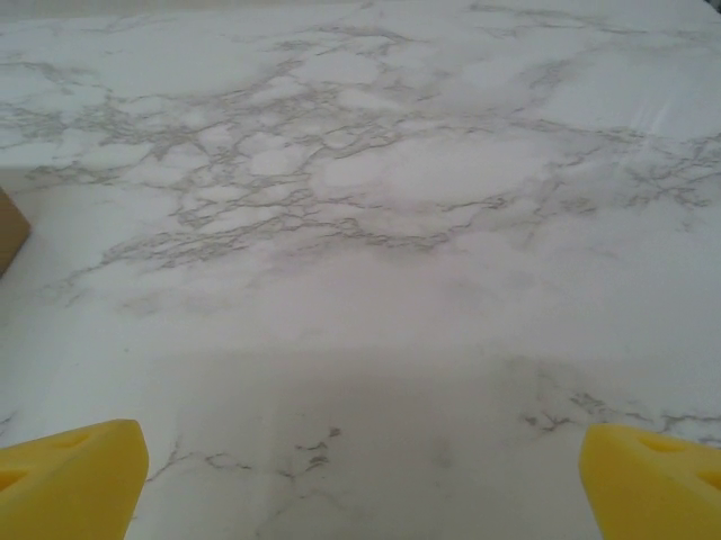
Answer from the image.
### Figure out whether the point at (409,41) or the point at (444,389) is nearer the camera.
the point at (444,389)

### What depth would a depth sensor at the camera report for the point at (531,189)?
around 218mm

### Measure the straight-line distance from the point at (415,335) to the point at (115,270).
around 136mm

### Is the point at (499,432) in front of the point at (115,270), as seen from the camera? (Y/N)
Y

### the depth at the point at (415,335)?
around 172mm

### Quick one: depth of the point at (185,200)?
around 224mm

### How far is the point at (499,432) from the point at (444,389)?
around 23mm

